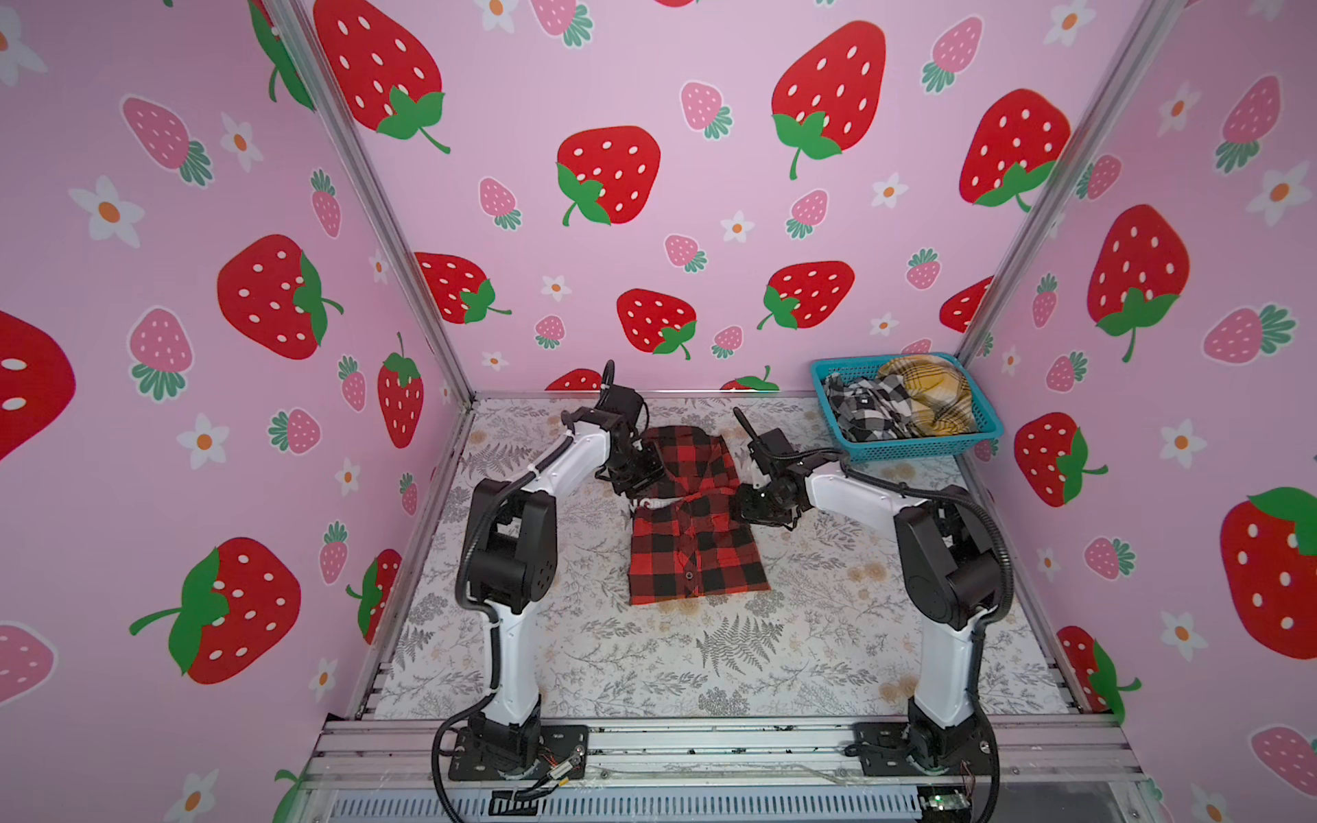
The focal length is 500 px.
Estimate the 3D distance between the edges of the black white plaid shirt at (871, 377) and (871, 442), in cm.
17.9
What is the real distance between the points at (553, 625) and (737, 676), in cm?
33.0
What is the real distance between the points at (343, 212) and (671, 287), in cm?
58.4
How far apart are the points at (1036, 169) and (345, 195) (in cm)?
118.7
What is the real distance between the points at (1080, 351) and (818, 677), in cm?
70.3
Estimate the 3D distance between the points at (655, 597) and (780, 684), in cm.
25.0
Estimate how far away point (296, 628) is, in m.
0.716
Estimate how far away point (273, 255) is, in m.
0.693
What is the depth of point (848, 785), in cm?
72.6
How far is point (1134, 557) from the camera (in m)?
0.745
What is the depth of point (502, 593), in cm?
57.0
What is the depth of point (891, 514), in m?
0.570
